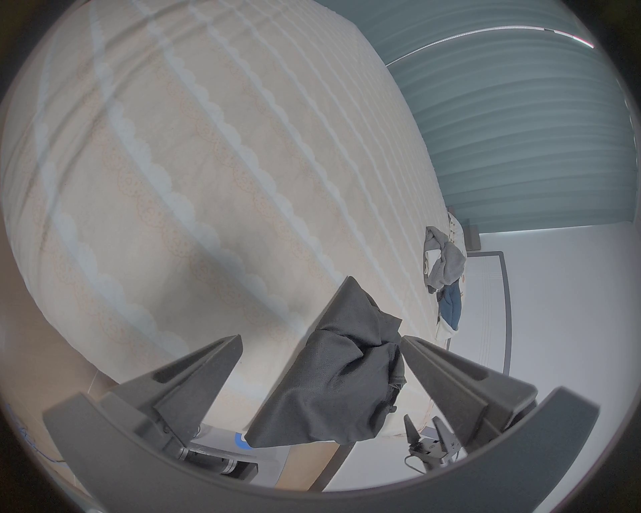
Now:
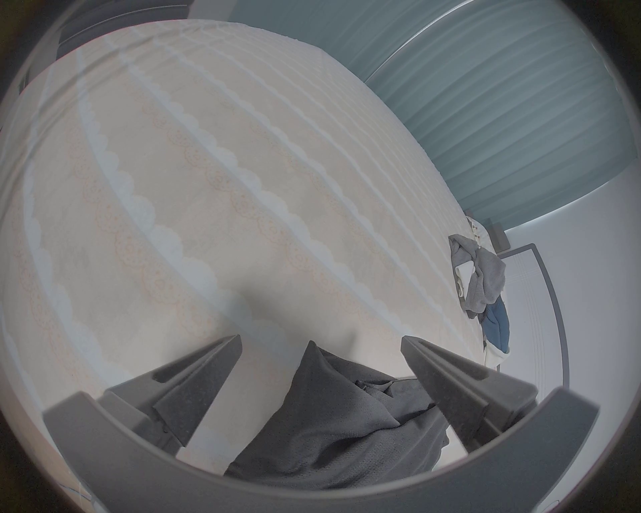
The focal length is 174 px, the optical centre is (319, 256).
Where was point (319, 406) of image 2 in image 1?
[348, 304]
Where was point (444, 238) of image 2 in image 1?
[422, 227]
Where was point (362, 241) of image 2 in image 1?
[371, 219]
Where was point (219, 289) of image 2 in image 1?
[310, 235]
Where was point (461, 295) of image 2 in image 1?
[425, 272]
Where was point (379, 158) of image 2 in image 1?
[388, 157]
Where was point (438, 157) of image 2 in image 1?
[436, 153]
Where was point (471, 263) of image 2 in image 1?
[438, 251]
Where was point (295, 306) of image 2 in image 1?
[339, 250]
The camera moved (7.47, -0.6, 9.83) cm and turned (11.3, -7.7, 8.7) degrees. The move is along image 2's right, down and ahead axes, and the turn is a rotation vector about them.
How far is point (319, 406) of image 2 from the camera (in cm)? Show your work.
In image 1: (348, 304)
Lens distortion: too large to triangulate
Depth by eye ~ 9.0 cm
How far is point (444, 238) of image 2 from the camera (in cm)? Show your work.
In image 1: (422, 227)
Lens distortion: too large to triangulate
Depth by eye ~ 39.5 cm
